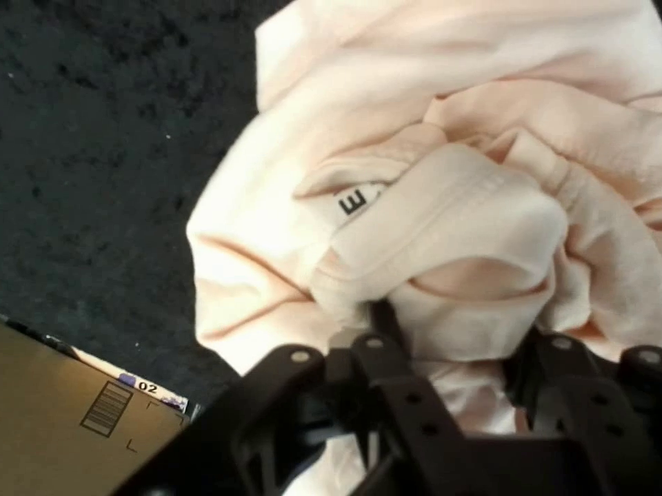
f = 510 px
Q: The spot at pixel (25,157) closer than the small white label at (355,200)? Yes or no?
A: no
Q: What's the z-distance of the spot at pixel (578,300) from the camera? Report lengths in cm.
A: 13.8 centimeters
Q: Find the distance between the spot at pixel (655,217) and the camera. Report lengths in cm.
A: 14.6 centimeters
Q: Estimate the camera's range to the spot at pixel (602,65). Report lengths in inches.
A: 5.4 inches
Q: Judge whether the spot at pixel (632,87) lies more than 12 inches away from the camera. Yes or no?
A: no
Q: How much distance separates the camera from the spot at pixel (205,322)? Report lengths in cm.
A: 18.6 centimeters
